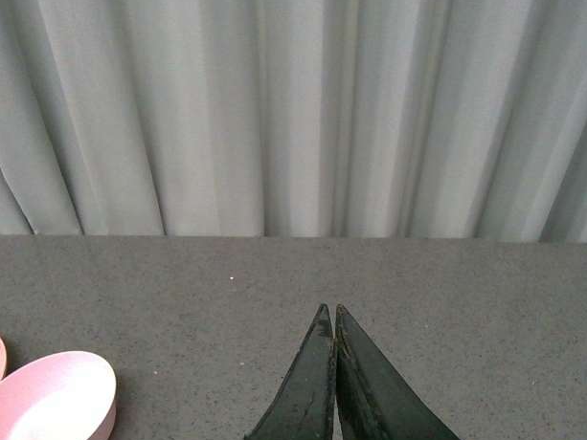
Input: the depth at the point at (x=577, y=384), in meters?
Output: 0.407 m
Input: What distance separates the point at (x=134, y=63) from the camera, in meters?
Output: 0.532 m
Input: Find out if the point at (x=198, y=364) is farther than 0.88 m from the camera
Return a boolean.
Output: False
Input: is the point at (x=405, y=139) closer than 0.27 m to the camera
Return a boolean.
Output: False
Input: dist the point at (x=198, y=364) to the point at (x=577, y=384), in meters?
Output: 0.416 m
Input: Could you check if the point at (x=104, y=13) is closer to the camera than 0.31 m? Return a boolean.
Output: False
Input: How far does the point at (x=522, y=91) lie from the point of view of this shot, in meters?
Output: 0.581 m
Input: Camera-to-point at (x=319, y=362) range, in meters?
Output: 0.077 m
